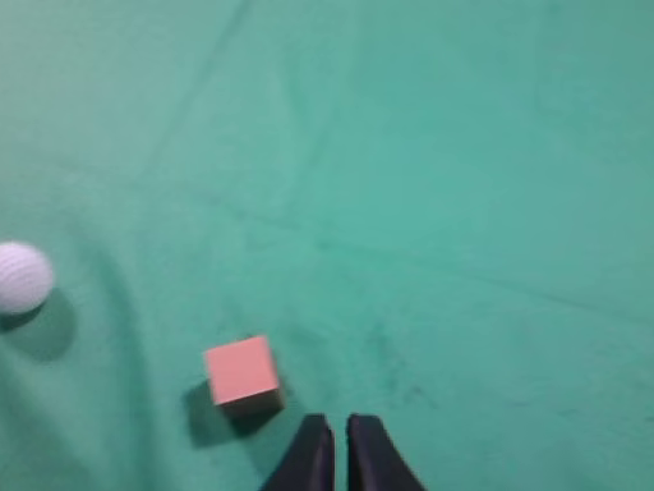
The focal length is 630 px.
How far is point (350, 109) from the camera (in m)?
0.45
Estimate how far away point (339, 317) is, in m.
0.36
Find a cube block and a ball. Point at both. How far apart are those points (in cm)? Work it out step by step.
Cube block: pixel (243, 371), depth: about 31.1 cm
Ball: pixel (13, 276), depth: about 33.5 cm
Offset across the image: about 13.4 cm
Depth offset = 33.5 - 31.1 = 2.4 cm
Total distance = sqrt(offset across the image^2 + depth offset^2) = sqrt(13.4^2 + 2.4^2) = 13.6 cm
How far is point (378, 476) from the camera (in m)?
0.09
